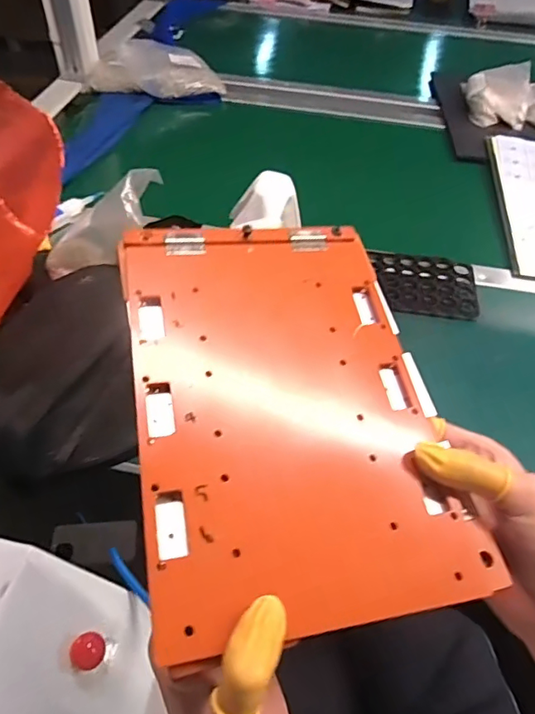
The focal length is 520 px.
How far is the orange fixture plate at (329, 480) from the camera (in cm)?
29.4
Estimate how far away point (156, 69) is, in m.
1.002
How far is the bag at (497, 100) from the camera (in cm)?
98.4
